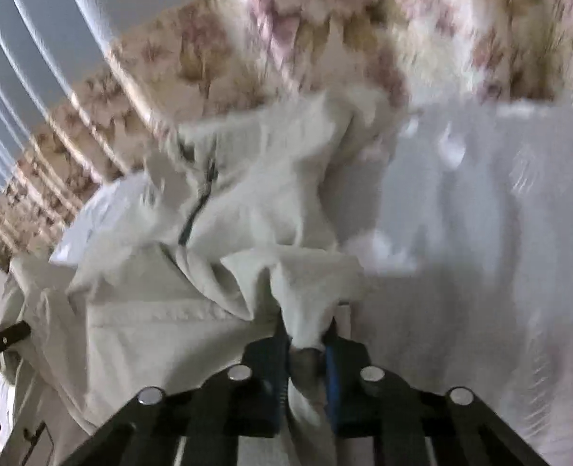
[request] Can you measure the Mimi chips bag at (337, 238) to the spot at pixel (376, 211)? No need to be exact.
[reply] no Mimi chips bag in view
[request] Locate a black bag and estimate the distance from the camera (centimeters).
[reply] not in the image
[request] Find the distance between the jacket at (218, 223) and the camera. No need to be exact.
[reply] around 24 centimetres
